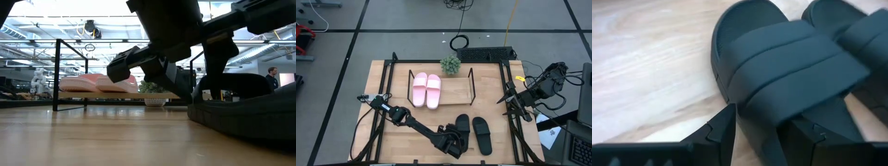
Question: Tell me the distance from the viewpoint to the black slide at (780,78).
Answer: 9.5 centimeters

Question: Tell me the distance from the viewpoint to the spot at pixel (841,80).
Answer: 9.7 centimeters

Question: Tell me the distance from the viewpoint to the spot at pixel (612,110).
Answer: 11.9 centimeters

